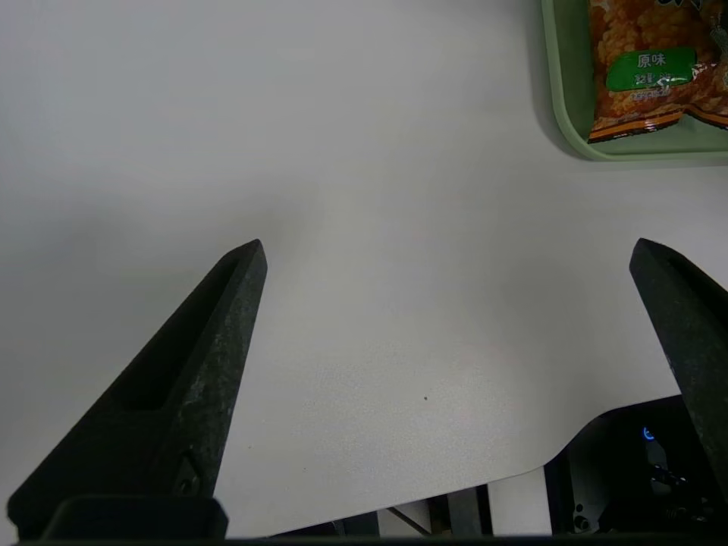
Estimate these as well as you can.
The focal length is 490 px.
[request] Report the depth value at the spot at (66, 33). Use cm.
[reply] 22.8 cm.
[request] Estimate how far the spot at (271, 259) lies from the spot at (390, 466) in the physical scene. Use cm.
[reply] 11.9 cm.
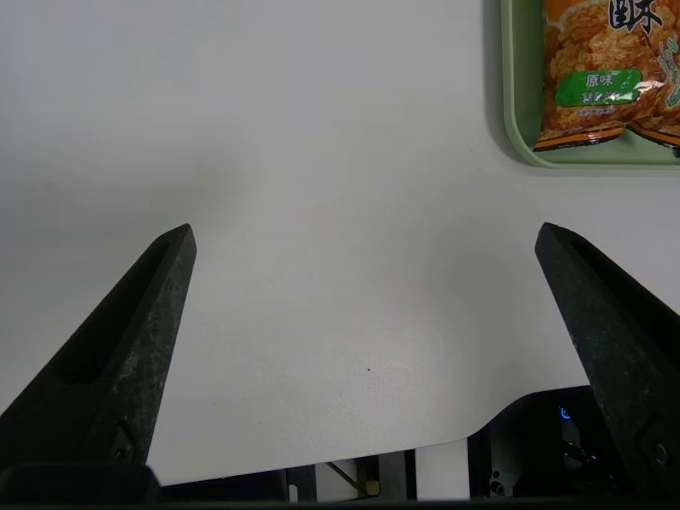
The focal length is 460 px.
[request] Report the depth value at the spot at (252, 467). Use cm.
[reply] 25.4 cm.
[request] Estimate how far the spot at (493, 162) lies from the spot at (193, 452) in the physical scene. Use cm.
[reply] 24.4 cm.
